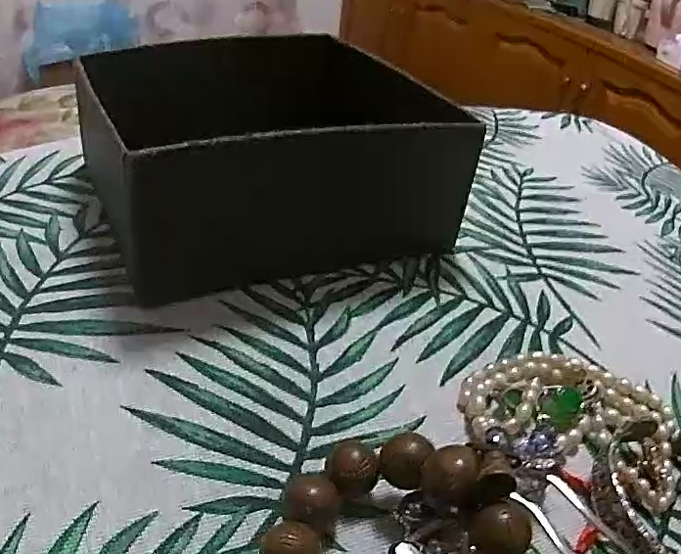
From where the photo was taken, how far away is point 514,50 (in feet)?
5.152

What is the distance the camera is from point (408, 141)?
0.657 ft

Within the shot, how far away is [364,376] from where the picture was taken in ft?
0.587

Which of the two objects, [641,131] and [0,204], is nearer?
[0,204]

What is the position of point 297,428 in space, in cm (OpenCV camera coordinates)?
(-1.1, 4.1, 15.9)

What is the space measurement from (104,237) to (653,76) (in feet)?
4.517

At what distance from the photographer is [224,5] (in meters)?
1.982

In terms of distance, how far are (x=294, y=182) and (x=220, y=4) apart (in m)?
2.063

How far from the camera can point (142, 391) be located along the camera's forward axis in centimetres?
16.3

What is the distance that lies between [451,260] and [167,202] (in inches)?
4.60

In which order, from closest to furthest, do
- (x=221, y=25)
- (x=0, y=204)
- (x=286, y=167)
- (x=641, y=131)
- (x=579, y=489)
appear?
(x=579, y=489) < (x=286, y=167) < (x=0, y=204) < (x=641, y=131) < (x=221, y=25)

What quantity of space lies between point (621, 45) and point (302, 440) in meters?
1.554

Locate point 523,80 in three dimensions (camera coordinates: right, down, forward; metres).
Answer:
(0.506, -0.563, 1.563)

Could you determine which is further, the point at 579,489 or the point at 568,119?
the point at 568,119

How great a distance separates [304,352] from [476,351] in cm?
5.7

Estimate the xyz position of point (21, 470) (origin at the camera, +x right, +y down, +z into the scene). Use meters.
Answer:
(-0.083, 0.047, 0.134)

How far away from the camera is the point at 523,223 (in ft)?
0.912

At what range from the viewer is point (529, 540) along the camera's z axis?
11.3 centimetres

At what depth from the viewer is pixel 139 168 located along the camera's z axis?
0.161m

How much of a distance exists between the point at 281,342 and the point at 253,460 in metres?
0.047

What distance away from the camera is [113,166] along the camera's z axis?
0.611 ft

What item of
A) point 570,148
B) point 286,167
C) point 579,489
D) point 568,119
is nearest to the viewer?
point 579,489
